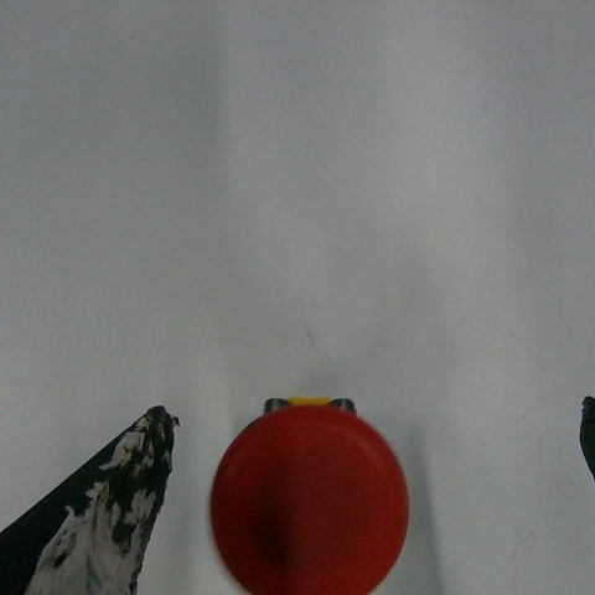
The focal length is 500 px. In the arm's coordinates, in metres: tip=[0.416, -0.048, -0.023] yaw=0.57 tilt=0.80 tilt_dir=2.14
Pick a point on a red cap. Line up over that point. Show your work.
Red cap: pixel (309, 500)
Where the gripper would land: (381, 421)
Offset right in the image: about -0.016 m
Offset up in the image: about -0.015 m
Image right, in the arm's axes = (cos(yaw), sin(yaw)) = (cos(0.57), sin(0.57)) = (0.842, 0.540)
Image up, in the arm's axes = (-sin(yaw), cos(yaw)) = (-0.540, 0.842)
Move = offset right * image right + offset up * image up = -0.016 * (0.842, 0.540) + (-0.015) * (-0.540, 0.842) = (-0.005, -0.021) m
Target = tip + move = (0.416, -0.048) + (-0.005, -0.021) = (0.411, -0.069) m
Distance to move = sqrt((-0.005)^2 + (-0.021)^2) = 0.022 m
Lined up before the move (within 0.02 m)? 0.022 >= 0.02, so no
